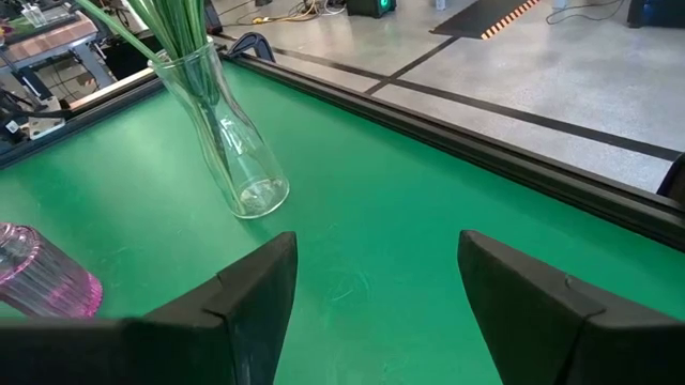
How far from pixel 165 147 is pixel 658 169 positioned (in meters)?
1.60

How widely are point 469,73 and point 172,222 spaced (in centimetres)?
205.9

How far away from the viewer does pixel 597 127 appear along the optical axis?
1.47m

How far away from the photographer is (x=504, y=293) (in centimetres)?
8.0

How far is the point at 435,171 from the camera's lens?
299 millimetres

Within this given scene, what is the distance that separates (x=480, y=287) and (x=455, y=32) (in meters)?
2.75

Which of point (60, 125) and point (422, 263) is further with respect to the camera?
point (60, 125)

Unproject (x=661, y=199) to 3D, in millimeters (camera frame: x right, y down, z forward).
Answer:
(202, 6, 217)

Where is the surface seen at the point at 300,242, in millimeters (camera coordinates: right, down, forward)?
(-32, 41, 275)

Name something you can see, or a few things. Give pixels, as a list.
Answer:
- clear vase (230, 160)

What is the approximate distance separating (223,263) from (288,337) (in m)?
0.09

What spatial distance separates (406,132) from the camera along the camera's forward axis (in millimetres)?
344

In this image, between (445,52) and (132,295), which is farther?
(445,52)

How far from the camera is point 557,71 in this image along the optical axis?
1853 millimetres

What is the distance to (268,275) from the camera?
0.08 metres

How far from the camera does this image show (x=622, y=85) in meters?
1.65

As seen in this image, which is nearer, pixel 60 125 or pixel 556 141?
pixel 60 125

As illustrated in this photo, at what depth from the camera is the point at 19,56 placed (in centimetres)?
138.3
